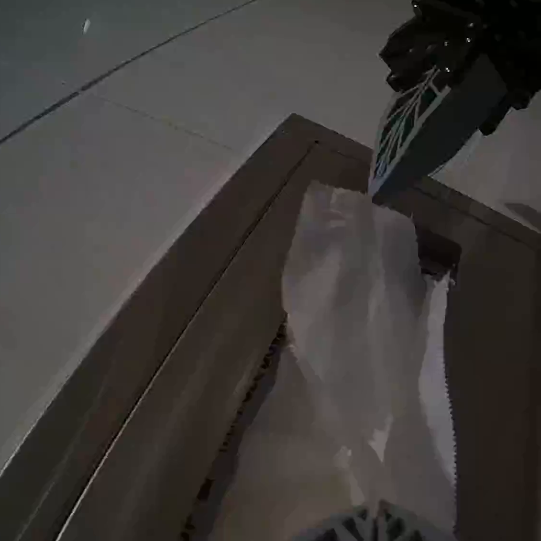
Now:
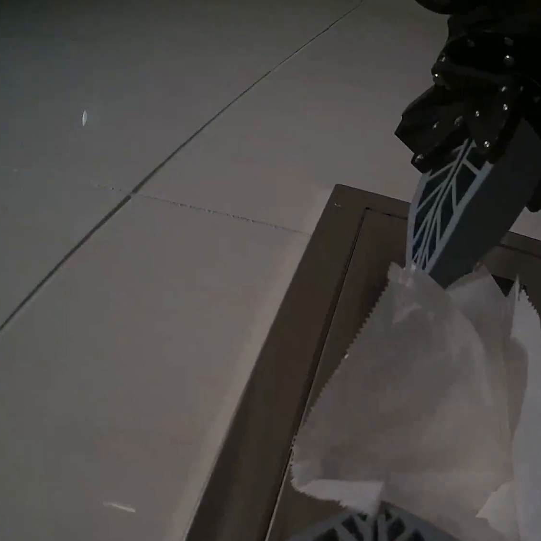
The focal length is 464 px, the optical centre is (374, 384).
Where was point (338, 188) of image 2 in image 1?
[293, 118]
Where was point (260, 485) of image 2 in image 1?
[124, 389]
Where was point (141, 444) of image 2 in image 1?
[18, 332]
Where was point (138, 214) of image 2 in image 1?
[79, 112]
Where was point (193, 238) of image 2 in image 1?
[127, 143]
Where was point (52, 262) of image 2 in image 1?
out of view
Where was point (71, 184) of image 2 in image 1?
[23, 77]
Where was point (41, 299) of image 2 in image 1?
out of view
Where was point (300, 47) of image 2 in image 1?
out of view
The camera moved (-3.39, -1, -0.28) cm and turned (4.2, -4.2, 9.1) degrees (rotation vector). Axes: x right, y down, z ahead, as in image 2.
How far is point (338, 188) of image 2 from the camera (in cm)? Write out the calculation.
In image 1: (293, 118)
Lens distortion: too large to triangulate
Estimated depth ≈ 31.7 cm
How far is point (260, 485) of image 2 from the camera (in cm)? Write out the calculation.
In image 1: (124, 389)
Lens distortion: too large to triangulate
Estimated depth ≈ 16.9 cm
